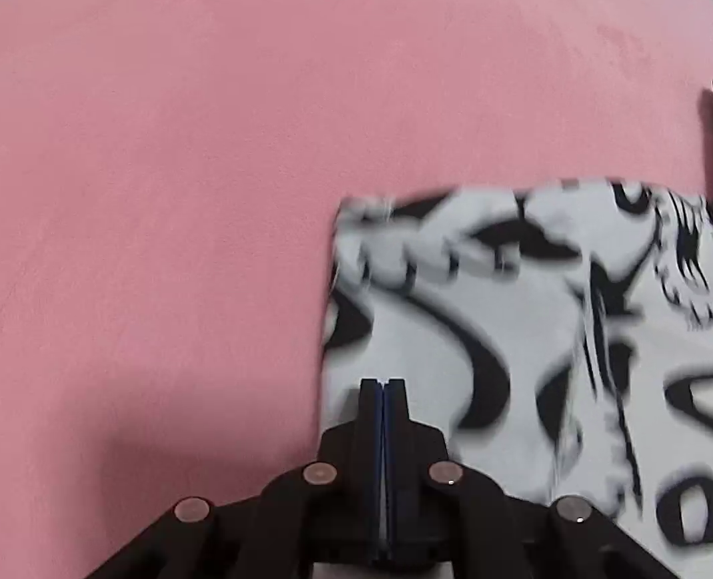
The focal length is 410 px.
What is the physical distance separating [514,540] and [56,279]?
21.4cm

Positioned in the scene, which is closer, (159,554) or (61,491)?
(159,554)

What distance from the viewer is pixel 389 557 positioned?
0.068 m

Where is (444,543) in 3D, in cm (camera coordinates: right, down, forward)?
(1.6, 4.9, 6.7)

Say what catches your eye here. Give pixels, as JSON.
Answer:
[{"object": "pink bed", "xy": [128, 199]}, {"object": "black-and-white printed shirt", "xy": [595, 347]}]

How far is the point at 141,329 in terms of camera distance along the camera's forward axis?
163mm

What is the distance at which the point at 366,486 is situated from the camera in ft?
0.265

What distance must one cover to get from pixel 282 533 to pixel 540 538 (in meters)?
0.050

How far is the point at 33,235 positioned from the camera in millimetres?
179

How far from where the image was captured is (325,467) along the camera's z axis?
0.084m

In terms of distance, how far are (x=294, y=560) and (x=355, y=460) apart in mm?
33

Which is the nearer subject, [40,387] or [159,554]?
[159,554]

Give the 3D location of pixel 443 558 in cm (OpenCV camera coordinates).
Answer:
(1.6, 5.3, 6.7)

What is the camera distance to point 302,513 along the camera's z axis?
70 millimetres

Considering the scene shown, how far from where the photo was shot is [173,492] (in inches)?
5.38

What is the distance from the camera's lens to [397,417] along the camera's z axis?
0.104 meters
